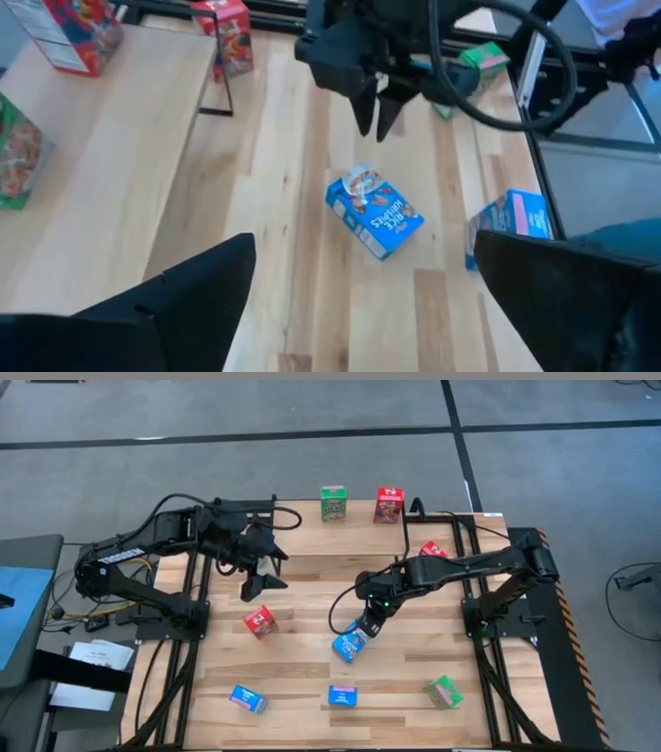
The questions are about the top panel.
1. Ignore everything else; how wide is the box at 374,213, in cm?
8.6cm
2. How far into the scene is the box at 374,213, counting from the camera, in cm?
45.2cm
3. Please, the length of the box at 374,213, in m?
0.122m
